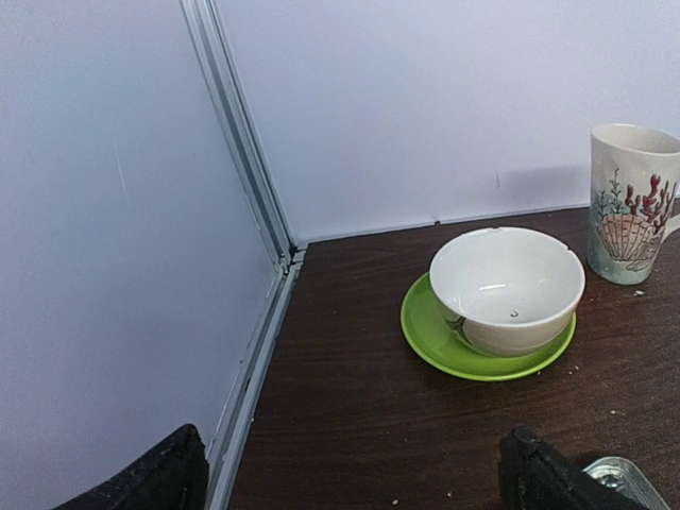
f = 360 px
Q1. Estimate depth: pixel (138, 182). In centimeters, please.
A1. 25.8

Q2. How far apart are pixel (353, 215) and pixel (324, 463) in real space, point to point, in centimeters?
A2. 34.6

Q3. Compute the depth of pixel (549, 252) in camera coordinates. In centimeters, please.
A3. 25.9

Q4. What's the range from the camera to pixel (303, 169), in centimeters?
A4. 46.8

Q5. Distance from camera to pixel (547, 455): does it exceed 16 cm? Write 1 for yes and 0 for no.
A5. 0

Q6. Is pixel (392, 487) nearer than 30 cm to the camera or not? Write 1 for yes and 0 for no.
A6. 1

